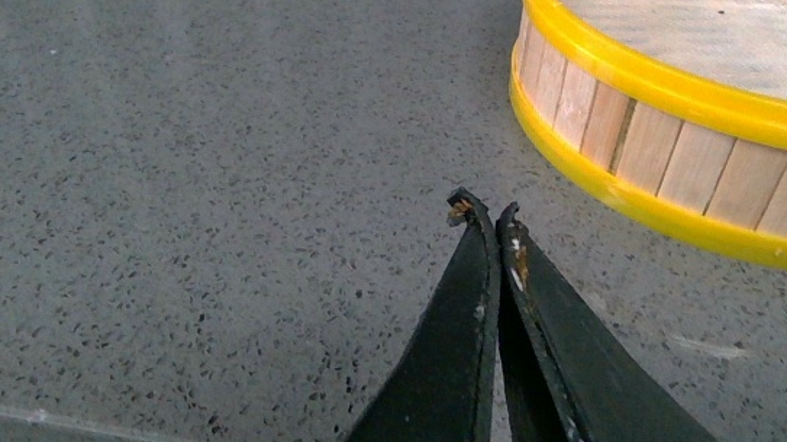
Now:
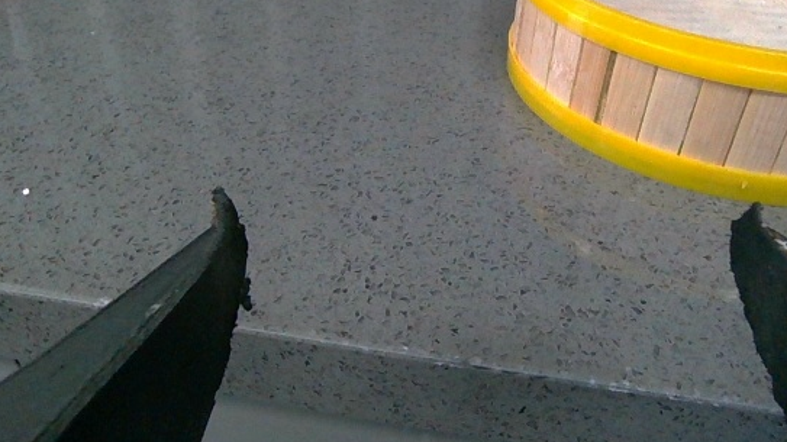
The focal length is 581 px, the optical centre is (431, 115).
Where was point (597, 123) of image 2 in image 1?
[612, 174]
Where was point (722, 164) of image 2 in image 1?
[754, 228]
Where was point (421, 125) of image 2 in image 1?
[413, 169]
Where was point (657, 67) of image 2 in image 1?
[683, 121]
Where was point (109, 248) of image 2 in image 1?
[51, 340]
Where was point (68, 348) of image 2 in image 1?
on the gripper
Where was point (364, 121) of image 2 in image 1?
[350, 164]
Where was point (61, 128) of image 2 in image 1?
[8, 176]
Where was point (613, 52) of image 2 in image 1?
[633, 100]
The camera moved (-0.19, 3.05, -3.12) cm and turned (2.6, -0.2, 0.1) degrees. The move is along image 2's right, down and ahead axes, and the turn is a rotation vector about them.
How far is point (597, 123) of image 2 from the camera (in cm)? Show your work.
In image 1: (612, 174)
Lens distortion: small
Corrected for the turn = (612, 174) rotated by (-2.6, 0.2, -0.1) degrees = (615, 201)
Disparity in y = 201 − 123 = 78 px
Pixels from centre = 201 − 115 = 86 px
Depth = (focal length × move down − pixels from centre × move ahead) / disparity = (581 × 3.05 − 86 × (-3.12)) / 78 = (1772.05 − (-268.32)) / 78 = 2040.37 / 78 = 26.2 cm
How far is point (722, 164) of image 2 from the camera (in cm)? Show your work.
In image 1: (754, 228)
Lens distortion: small
Corrected for the turn = (754, 228) rotated by (-2.6, 0.2, -0.1) degrees = (760, 255)
Disparity in y = 255 − 164 = 91 px
Pixels from centre = 255 − 115 = 140 px
Depth = (focal length × move down − pixels from centre × move ahead) / disparity = (581 × 3.05 − 140 × (-3.12)) / 91 = (1772.05 − (-436.8)) / 91 = 2208.85 / 91 = 24.3 cm
